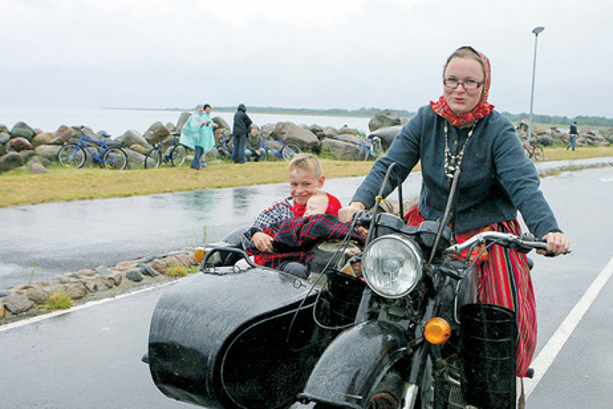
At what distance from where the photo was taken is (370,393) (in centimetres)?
244

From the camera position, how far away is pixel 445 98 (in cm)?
342

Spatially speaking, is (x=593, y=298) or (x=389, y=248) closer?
(x=389, y=248)

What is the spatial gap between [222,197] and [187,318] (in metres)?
10.8

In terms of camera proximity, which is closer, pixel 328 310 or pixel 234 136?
pixel 328 310

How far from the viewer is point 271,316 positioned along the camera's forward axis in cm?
316

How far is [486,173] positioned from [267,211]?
56.7 inches

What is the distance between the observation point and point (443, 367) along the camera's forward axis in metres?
2.97

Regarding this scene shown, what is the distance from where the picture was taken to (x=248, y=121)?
22.8 meters

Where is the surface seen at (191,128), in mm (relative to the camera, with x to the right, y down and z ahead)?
(-3331, -2218, 19721)

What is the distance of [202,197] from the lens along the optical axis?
45.4ft

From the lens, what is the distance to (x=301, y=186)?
4133 millimetres

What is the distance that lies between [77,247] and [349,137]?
77.2 feet

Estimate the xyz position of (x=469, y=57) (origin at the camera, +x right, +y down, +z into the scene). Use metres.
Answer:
(0.81, -0.73, 3.31)

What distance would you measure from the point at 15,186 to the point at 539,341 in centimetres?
1198

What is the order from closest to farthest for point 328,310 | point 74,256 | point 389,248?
point 389,248 < point 328,310 < point 74,256

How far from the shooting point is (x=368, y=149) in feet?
91.1

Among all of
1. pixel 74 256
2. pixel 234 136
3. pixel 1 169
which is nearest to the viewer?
pixel 74 256

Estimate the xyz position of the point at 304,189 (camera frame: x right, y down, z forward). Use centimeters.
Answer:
(-1, -9, 414)

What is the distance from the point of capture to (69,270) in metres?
7.40

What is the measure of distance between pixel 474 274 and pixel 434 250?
2.02 ft

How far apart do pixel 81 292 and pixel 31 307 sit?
1.77 ft

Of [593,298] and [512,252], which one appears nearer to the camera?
[512,252]
